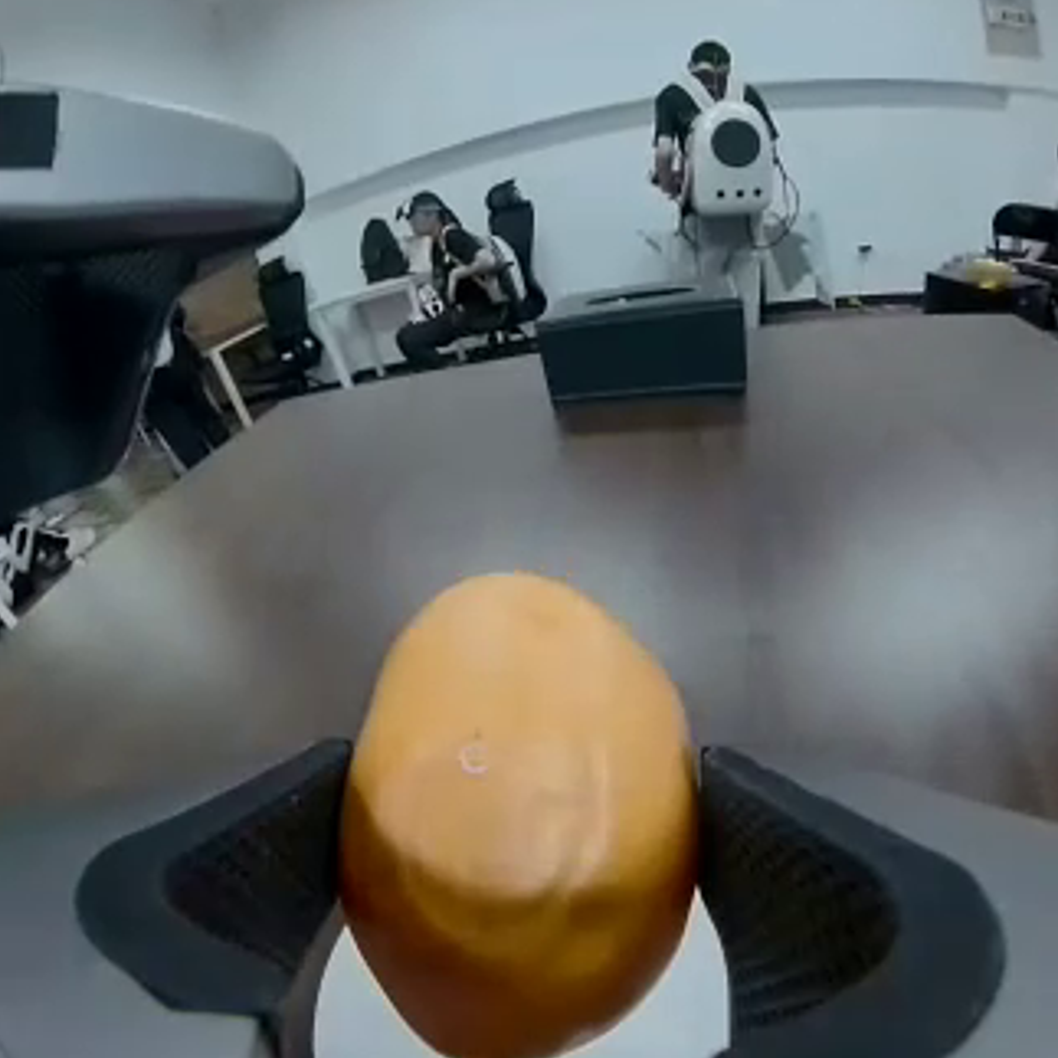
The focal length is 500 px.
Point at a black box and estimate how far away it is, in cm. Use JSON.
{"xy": [640, 342], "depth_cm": 50.3}
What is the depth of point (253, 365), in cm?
413.8
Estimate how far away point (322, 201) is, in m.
3.57
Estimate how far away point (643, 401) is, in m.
0.52
